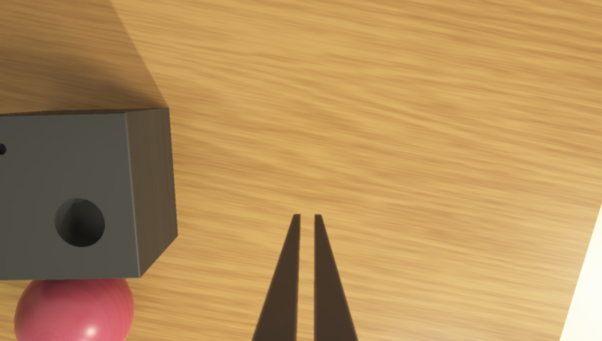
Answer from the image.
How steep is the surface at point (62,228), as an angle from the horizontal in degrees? 90
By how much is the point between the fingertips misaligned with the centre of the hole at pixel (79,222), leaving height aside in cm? 10.5
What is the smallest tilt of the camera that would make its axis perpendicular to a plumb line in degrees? 81
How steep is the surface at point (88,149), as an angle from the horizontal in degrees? 0
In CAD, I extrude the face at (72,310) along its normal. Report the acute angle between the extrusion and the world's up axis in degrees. 36
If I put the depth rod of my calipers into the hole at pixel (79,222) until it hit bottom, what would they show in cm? 1.5
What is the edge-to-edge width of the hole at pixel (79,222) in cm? 2.3
